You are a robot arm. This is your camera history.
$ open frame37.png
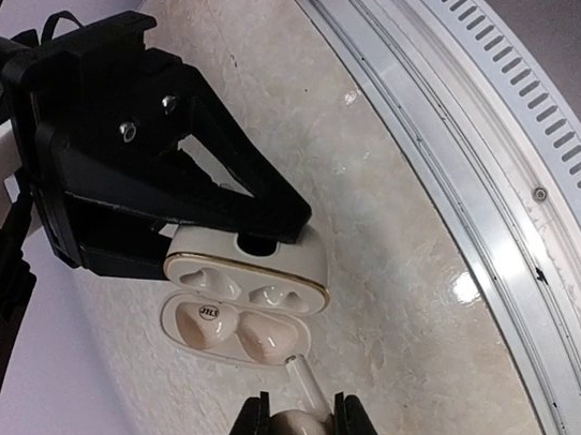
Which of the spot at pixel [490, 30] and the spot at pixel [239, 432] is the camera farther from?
The spot at pixel [490, 30]
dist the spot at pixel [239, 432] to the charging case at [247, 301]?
Around 53 mm
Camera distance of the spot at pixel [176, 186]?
Around 110 mm
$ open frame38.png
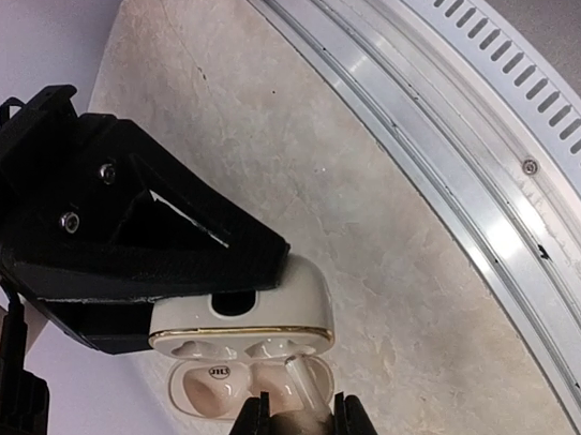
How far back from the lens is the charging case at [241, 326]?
Around 101 mm
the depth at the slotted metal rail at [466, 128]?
Around 228 mm
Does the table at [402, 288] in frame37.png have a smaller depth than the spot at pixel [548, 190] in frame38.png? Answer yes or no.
No
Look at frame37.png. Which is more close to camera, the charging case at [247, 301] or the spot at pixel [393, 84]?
The charging case at [247, 301]
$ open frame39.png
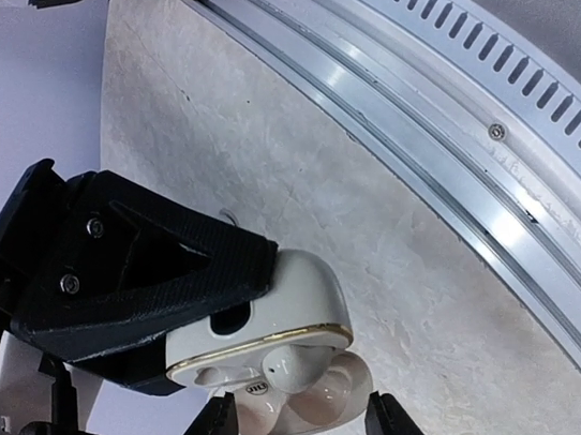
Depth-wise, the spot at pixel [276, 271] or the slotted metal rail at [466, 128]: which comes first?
The spot at pixel [276, 271]
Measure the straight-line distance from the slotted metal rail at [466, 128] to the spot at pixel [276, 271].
Around 172 mm
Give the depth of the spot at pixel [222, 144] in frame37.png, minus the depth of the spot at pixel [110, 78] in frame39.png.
-397 mm
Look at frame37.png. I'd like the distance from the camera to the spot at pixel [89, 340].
Around 717 mm
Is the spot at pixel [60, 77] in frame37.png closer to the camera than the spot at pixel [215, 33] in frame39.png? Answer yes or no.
Yes
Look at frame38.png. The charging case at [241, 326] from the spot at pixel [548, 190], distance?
Around 208 mm
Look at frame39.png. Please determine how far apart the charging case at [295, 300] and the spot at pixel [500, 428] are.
Around 302 mm
